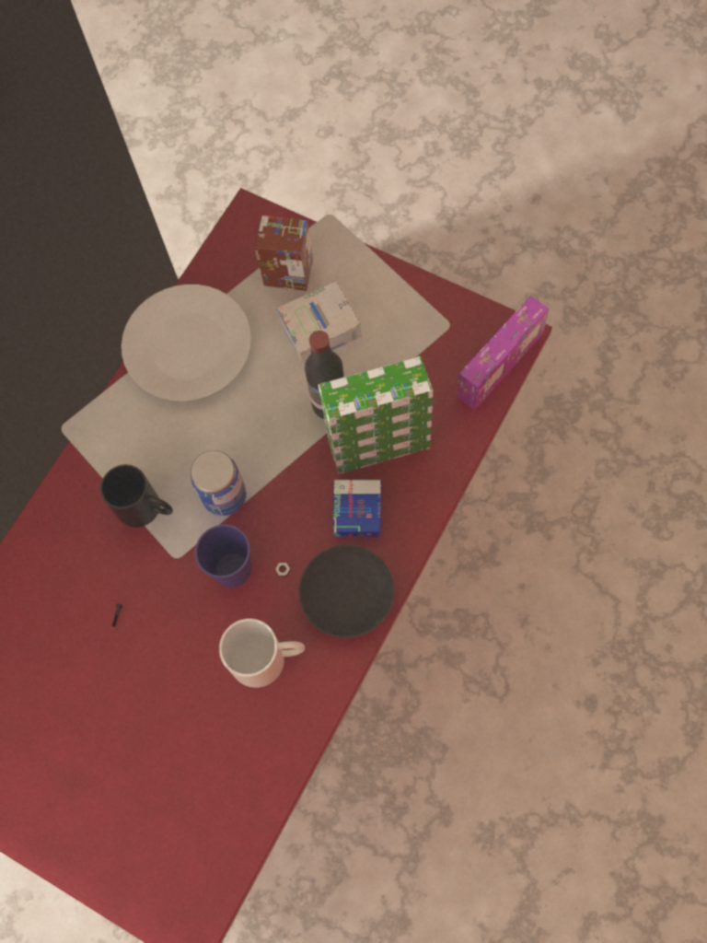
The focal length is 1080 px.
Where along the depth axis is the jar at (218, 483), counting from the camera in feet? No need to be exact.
5 ft
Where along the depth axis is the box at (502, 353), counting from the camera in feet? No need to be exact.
6 ft
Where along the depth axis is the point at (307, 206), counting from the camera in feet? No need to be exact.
9 ft
